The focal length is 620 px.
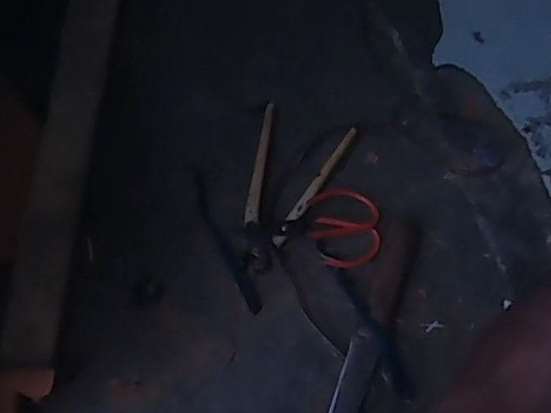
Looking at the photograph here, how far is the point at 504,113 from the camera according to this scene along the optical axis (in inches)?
29.50

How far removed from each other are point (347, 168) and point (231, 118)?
0.156 meters

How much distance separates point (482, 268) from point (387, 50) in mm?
318

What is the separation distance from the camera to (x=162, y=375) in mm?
653

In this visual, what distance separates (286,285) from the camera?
675 mm

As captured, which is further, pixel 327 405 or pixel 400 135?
pixel 400 135

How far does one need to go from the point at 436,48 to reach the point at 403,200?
0.703 ft

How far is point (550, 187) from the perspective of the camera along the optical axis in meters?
0.709

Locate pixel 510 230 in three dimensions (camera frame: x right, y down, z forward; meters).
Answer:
(0.268, 0.027, 0.698)

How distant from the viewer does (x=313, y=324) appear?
65.7 centimetres

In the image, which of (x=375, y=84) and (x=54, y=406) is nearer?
(x=54, y=406)

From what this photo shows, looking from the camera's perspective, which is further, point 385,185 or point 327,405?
point 385,185

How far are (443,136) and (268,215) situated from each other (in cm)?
23.5

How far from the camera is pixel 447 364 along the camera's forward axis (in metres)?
0.635

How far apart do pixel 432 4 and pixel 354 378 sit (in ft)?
1.646

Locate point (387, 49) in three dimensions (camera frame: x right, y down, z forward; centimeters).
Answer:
(15.1, -21.0, 81.9)

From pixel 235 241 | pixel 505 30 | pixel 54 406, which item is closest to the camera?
pixel 54 406

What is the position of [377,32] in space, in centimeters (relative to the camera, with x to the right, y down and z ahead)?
(13.8, -23.7, 83.1)

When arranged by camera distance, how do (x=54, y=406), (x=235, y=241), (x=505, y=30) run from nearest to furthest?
(x=54, y=406) < (x=235, y=241) < (x=505, y=30)

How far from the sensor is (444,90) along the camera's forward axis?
2.550 feet

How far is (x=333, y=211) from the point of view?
70.5cm

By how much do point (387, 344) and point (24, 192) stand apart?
1.471 ft

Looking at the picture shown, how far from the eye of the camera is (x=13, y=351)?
2.064 ft
